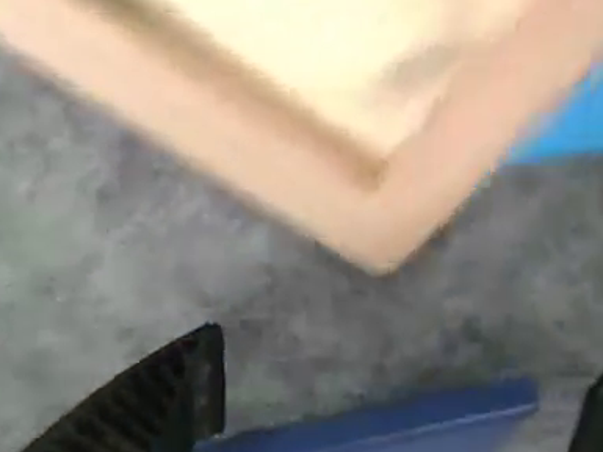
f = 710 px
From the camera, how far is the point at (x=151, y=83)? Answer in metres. 0.10 metres
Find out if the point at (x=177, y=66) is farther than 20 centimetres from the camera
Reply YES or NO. NO
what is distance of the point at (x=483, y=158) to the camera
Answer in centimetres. 10 centimetres
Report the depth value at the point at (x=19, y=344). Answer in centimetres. 13 centimetres
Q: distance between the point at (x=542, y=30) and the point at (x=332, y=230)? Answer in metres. 0.04 metres
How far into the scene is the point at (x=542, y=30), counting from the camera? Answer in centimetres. 9 centimetres
